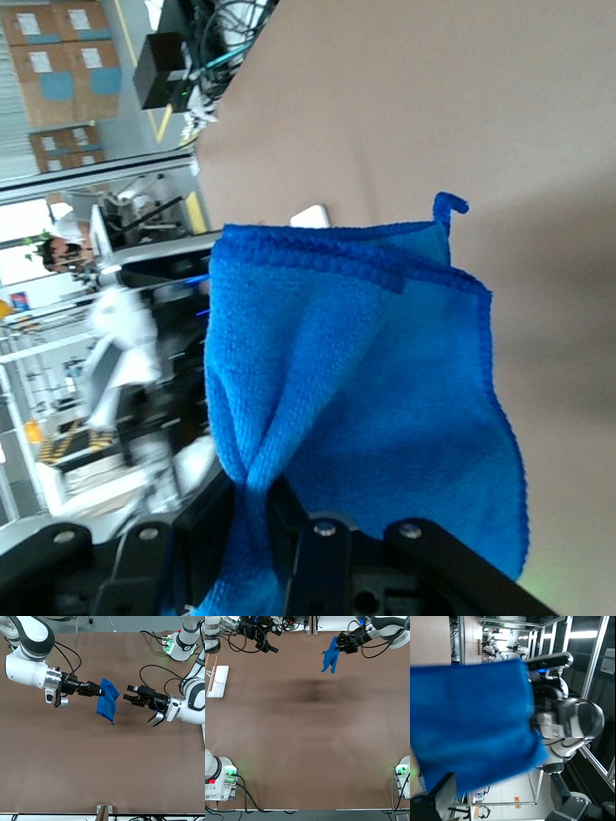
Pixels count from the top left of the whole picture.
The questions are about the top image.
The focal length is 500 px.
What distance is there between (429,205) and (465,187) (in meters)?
0.063

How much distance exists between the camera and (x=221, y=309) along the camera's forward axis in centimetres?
14.4

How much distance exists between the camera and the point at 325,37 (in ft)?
2.288

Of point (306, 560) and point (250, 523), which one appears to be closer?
point (306, 560)

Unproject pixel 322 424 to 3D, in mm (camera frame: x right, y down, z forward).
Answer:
(5, 39, 163)

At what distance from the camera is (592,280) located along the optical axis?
0.448 meters

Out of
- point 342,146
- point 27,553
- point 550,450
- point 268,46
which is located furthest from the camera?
point 268,46

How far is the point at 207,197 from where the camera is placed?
1.354 meters

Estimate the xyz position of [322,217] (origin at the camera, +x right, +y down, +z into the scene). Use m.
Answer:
(0.024, -0.150, 0.829)

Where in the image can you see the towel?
[365,373]

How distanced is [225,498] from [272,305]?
55 mm

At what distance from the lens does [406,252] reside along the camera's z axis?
0.553 ft

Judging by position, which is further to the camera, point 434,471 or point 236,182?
point 236,182

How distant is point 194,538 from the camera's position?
0.113m

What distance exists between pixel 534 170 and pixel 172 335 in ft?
1.231

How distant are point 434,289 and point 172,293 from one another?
0.159m

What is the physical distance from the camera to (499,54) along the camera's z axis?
1.541 feet

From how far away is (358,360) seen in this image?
15.1 centimetres
